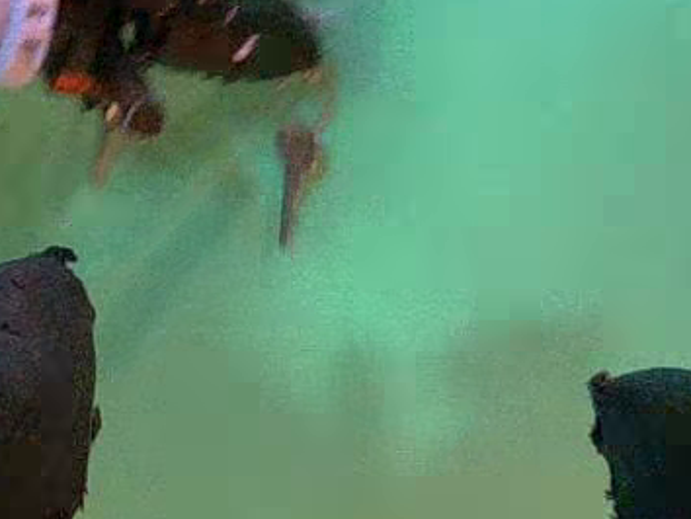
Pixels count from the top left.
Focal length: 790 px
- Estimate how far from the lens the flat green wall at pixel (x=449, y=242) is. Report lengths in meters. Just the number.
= 0.311
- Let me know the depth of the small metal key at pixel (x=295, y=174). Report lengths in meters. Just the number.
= 0.315
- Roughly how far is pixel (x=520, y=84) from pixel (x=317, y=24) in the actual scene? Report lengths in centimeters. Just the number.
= 7.7
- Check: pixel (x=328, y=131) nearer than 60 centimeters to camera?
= Yes.
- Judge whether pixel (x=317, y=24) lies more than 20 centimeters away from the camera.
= Yes.
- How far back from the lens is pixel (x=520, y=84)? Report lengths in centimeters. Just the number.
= 28.8
